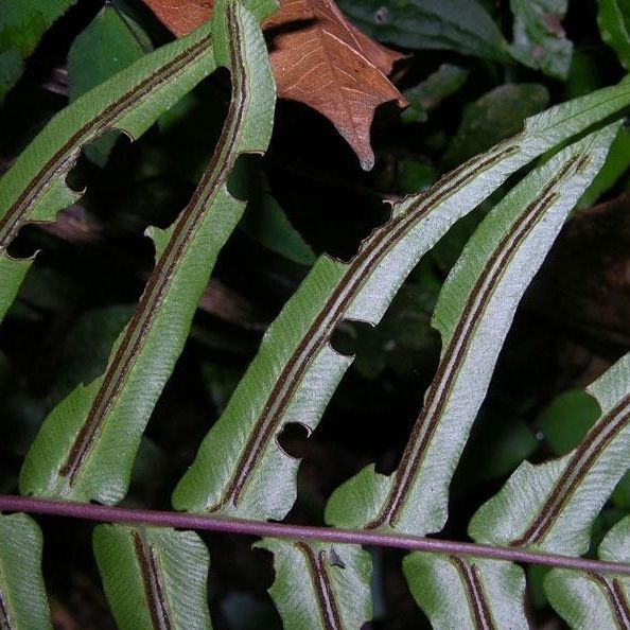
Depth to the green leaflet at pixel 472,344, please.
26.9 centimeters.

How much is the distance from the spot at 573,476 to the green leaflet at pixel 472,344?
3.8 centimeters.

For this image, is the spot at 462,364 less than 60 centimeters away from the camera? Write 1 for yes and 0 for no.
1

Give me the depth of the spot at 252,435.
27.3 centimeters.

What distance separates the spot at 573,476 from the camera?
27.7 centimeters.

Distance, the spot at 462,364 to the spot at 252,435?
4.8 centimeters.

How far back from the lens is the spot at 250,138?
25.9 centimeters.

